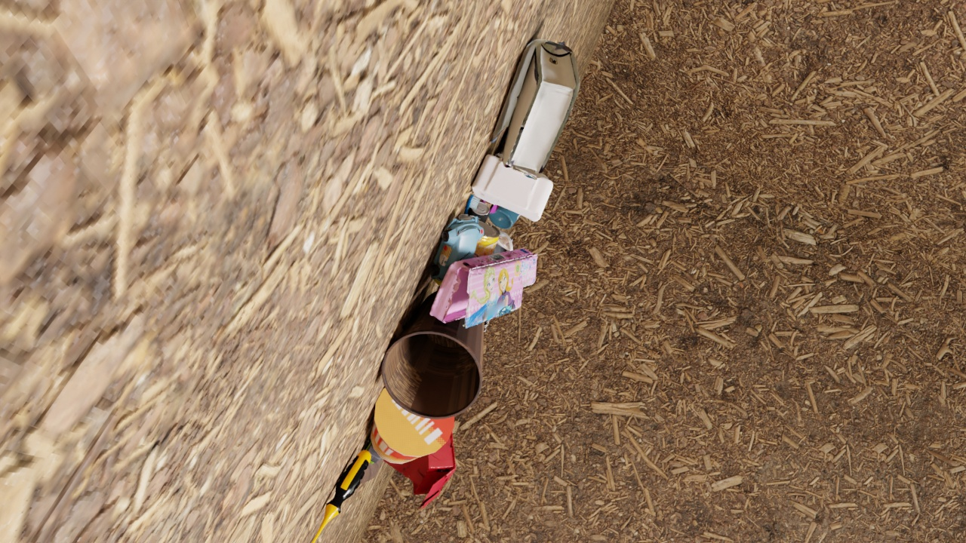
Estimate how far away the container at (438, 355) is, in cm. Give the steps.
Opposite edges: (481, 325), (417, 414)
Real span ≈ 15.4 cm
Span in the image = √((481 - 417)² + (414 - 325)²) = 110 px
Focal length ≈ 690 px
Depth = focal length × real span / span in the image = 690 × 15.4 / 110 = 96.6 cm
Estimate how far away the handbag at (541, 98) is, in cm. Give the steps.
Opposite edges: (561, 43), (515, 168)
Real span ≈ 17.9 cm
Span in the image = √((561 - 515)² + (168 - 43)²) = 133 px
Depth = focal length × real span / span in the image = 690 × 17.9 / 133 = 92.9 cm
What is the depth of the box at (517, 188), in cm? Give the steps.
Opposite edges: (477, 173), (547, 202)
Real span ≈ 10.8 cm
Span in the image = √((547 - 477)² + (202 - 173)²) = 76 px
Depth = focal length × real span / span in the image = 690 × 10.8 / 76 = 98.1 cm
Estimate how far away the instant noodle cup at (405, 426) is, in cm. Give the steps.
Opposite edges: (373, 409), (448, 440)
Real span ≈ 13.0 cm
Span in the image = √((448 - 373)² + (440 - 409)²) = 81 px
Depth = focal length × real span / span in the image = 690 × 13.0 / 81 = 110.7 cm
